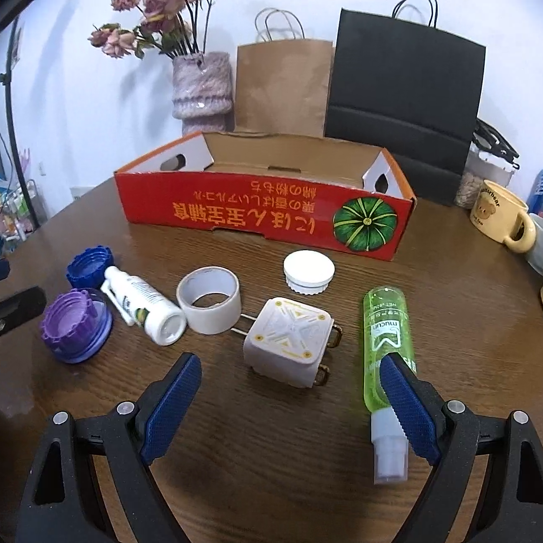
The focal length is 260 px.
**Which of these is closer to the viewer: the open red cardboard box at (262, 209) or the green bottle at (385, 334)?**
The green bottle

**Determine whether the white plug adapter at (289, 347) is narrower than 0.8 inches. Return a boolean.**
False

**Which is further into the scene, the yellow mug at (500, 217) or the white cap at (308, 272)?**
The yellow mug

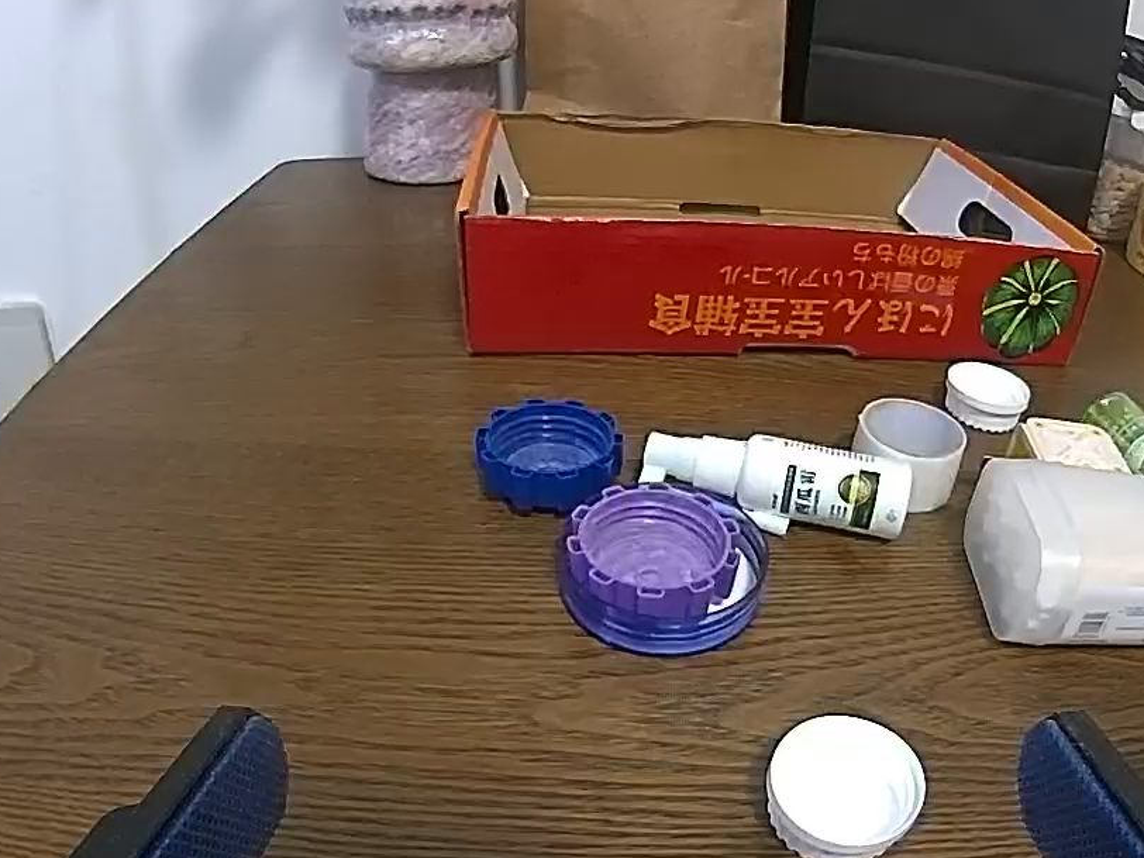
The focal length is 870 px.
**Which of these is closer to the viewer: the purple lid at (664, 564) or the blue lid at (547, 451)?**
The purple lid

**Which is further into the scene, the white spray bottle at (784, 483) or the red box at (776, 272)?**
The red box

